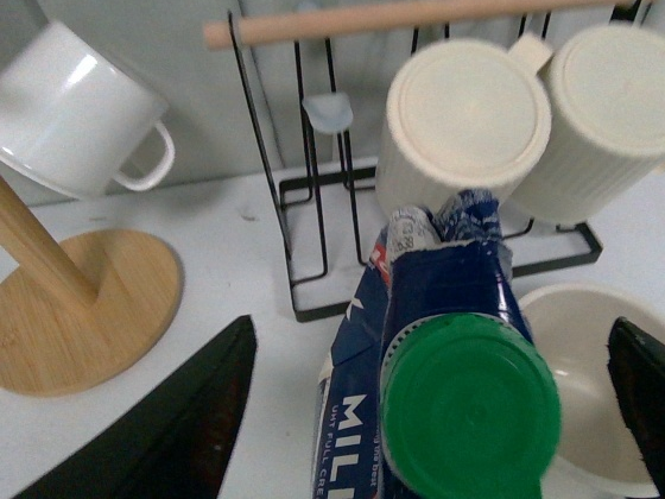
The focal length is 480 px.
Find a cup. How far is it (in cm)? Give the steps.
Location: (75, 115)
Opposite edges: (40, 182), (123, 72)
Span in the image = √((123 − 40)² + (182 − 72)²) = 138 px
True span ≈ 6.6 cm
Depth = focal length × true span / span in the image = 480 × 6.6 / 138 = 23.0 cm
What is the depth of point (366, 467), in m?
0.140
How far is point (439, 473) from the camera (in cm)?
7.2
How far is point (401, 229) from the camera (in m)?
0.108
